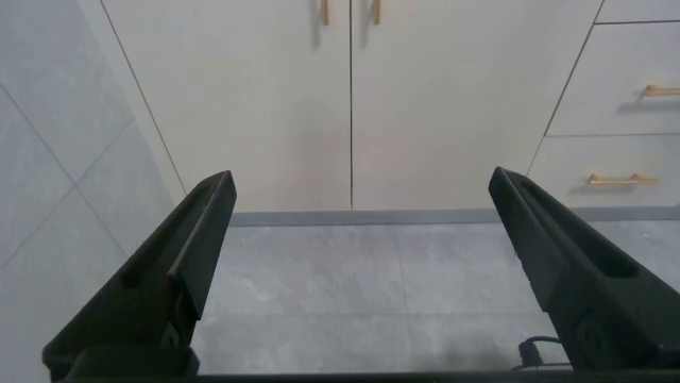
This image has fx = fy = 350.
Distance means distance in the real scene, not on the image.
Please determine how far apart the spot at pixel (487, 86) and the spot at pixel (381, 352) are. 566 millimeters
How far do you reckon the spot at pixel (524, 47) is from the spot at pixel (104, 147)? 751 millimeters
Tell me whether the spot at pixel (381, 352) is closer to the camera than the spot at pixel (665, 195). yes
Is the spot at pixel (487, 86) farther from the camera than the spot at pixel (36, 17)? yes
